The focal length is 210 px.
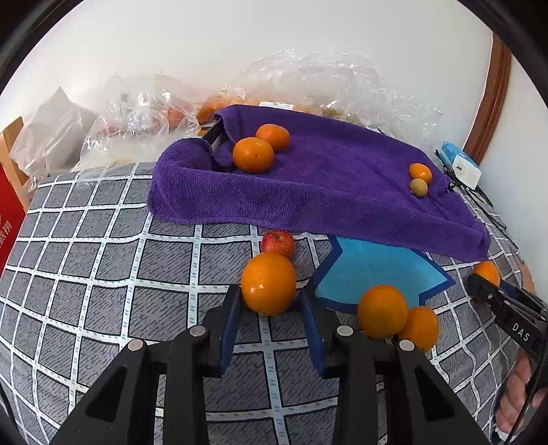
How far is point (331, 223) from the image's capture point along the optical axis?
0.506ft

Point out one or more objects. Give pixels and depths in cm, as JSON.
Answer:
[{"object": "small red apple", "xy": [278, 242], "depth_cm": 13.3}, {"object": "grey checked cloth", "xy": [102, 259], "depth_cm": 12.3}, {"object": "purple towel", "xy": [342, 178], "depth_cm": 21.7}, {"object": "brownish fruit", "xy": [418, 187], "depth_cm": 21.7}]

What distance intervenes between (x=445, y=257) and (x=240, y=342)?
21.5cm

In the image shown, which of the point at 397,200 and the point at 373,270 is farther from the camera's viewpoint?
the point at 397,200

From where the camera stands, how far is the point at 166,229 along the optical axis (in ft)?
0.488

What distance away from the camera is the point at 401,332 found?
0.340 ft

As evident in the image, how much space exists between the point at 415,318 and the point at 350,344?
0.227ft

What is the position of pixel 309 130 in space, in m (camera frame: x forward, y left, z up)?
(0.279, -0.058, 0.159)

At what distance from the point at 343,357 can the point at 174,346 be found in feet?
0.206

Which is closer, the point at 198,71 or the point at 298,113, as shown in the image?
the point at 298,113

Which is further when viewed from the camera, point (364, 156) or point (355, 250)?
point (364, 156)

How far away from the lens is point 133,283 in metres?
0.116

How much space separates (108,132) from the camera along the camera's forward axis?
0.190 m

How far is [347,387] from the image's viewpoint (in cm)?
4.9

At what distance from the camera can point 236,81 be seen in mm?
287

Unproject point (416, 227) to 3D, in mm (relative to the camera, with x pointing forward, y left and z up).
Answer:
(151, -126, 9)

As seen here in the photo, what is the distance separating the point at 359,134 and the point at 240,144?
20.5 centimetres

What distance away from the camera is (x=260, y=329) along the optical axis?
11.3 cm
